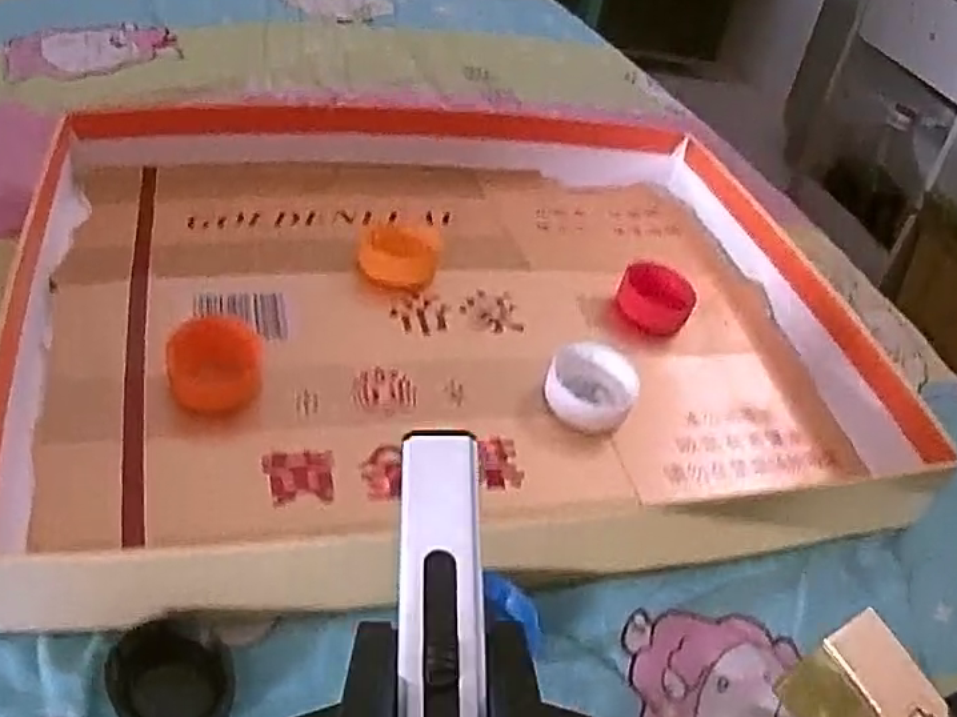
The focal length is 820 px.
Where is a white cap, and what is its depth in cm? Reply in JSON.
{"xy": [592, 387], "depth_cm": 27.5}
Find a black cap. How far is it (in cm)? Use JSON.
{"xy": [169, 684], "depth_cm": 17.4}
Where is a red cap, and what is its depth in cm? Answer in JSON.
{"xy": [656, 300], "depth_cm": 31.4}
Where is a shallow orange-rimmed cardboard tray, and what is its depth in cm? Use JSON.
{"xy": [323, 564], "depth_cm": 18.4}
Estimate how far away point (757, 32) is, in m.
2.142
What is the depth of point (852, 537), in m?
0.252
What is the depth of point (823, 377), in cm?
30.7
